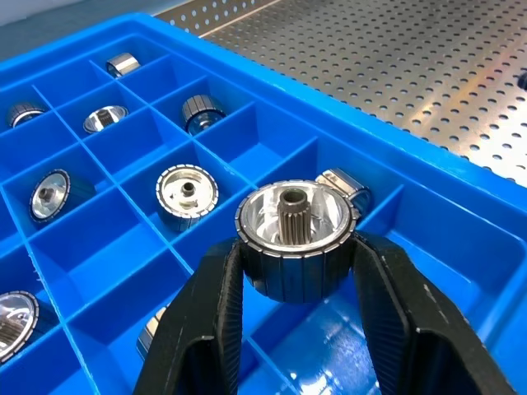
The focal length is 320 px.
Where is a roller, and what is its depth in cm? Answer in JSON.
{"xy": [294, 240], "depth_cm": 9.3}
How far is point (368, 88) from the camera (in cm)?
28.8
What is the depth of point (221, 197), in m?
0.19
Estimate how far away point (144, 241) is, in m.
0.19
